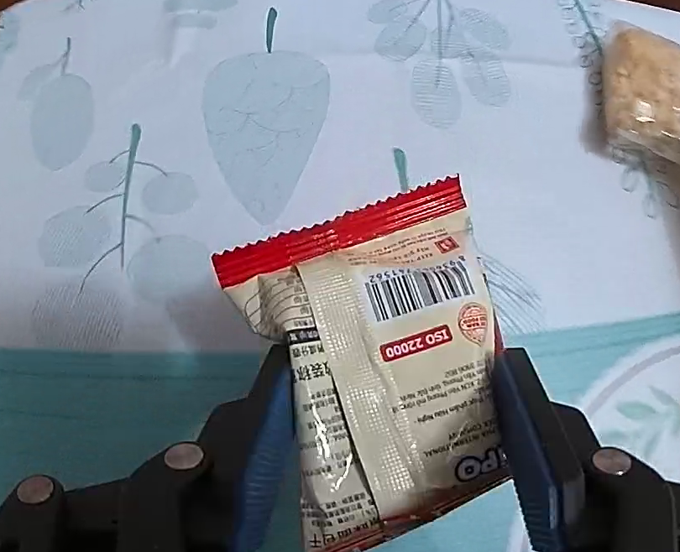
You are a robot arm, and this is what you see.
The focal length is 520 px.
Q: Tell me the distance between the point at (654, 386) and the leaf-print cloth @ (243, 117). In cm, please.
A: 21.7 centimetres
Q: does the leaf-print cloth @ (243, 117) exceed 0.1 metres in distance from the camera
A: Yes
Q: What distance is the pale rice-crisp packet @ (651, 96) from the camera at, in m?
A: 0.202 metres
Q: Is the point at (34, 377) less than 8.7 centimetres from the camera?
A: No
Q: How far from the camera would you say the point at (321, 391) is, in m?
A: 0.110 metres
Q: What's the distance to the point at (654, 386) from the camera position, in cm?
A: 19.3 centimetres
